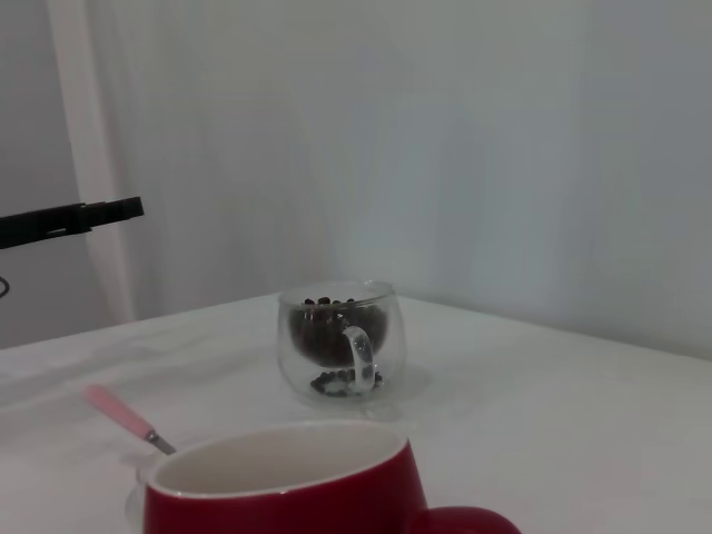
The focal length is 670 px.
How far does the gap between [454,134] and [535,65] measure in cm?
11.2

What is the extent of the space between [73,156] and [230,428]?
3.369ft

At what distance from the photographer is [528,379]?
0.512 meters

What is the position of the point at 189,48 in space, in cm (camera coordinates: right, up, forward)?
(-25.7, 32.6, 100.5)

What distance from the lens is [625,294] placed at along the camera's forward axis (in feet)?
1.876

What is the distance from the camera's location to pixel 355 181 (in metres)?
0.802

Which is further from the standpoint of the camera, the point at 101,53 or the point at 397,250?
the point at 101,53

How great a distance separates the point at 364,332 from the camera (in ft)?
1.509

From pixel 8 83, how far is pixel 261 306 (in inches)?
30.48

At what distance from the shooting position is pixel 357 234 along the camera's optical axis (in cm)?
82.1

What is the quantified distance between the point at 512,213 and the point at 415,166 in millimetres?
131

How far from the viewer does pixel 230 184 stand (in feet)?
3.314

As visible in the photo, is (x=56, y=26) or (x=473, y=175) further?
(x=56, y=26)

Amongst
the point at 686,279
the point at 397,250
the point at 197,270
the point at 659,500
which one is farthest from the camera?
the point at 197,270

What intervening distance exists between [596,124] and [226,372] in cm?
37.7

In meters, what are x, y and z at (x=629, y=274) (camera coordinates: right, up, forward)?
(0.221, -0.005, 0.565)

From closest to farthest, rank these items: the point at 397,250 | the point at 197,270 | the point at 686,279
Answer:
the point at 686,279 < the point at 397,250 < the point at 197,270

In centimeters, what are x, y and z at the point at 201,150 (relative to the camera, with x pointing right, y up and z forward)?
(-25.1, 18.3, 104.9)

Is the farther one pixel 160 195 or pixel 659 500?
pixel 160 195

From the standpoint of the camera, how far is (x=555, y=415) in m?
0.447

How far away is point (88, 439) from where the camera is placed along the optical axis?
47.4 centimetres

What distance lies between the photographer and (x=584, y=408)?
45.3 cm

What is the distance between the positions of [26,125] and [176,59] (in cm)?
41.0
